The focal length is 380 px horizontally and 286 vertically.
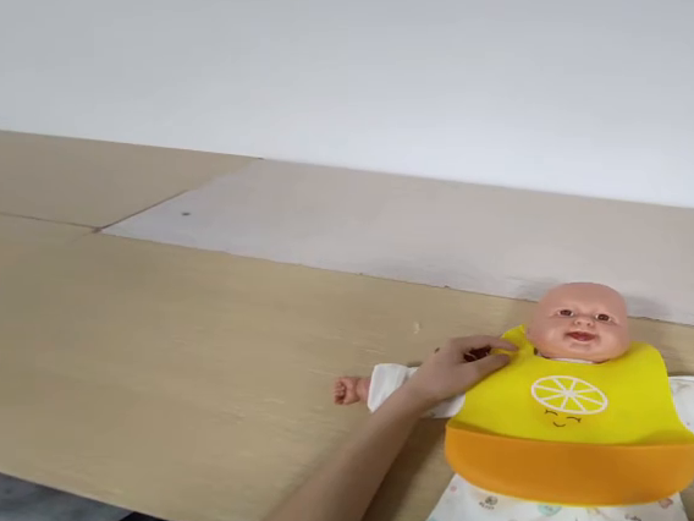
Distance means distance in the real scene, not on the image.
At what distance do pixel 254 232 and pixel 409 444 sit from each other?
589 millimetres

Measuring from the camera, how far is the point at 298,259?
736 millimetres

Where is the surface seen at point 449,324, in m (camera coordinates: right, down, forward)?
(0.122, 0.110, 0.502)

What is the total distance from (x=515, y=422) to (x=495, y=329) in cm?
19.2

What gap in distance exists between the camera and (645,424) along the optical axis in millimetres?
239

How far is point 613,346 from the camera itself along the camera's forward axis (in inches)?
11.85

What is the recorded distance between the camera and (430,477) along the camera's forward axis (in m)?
0.343

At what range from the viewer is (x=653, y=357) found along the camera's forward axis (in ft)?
0.991

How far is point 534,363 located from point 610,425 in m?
0.117

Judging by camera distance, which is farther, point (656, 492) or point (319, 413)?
point (319, 413)

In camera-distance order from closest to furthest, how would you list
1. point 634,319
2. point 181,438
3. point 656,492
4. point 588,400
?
point 656,492
point 588,400
point 634,319
point 181,438

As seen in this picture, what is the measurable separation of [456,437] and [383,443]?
6.4cm

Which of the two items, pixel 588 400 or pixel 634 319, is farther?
pixel 634 319

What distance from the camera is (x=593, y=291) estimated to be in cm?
34.1

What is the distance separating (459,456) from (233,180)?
3.000ft

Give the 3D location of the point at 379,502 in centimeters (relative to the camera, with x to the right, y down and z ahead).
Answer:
(1.8, 28.7, 33.7)

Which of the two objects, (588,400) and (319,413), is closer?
(588,400)

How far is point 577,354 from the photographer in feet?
1.020

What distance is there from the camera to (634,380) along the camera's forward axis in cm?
28.0

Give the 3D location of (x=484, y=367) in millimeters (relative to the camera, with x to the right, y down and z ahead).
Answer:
(123, 140, 359)

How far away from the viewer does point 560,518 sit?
214 millimetres

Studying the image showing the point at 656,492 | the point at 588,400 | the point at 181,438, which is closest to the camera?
the point at 656,492

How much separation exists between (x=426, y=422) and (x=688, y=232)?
549 millimetres
